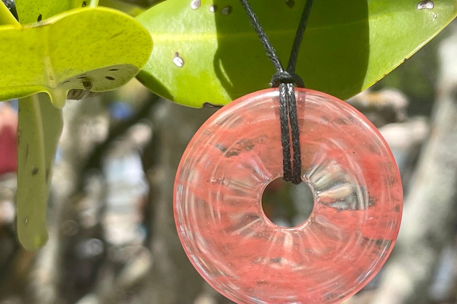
Q1. What depth does the camera see the cherry quartz donut at (266,244) at? Use cm.
A1. about 14.8 centimeters

